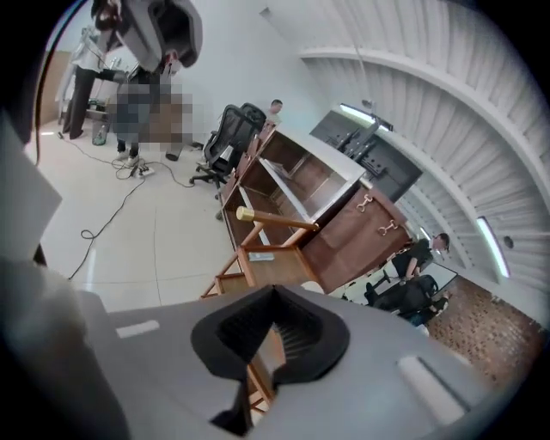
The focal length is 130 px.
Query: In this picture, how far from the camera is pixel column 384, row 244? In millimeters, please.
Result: Around 363 mm
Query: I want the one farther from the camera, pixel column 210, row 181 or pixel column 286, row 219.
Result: Pixel column 210, row 181
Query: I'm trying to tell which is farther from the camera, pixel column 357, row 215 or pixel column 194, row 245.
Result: Pixel column 194, row 245
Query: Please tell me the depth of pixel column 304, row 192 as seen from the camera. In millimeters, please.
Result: Around 1085 mm
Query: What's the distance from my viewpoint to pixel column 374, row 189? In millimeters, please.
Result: Around 391 mm
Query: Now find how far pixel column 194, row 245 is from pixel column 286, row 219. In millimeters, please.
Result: Around 909 mm
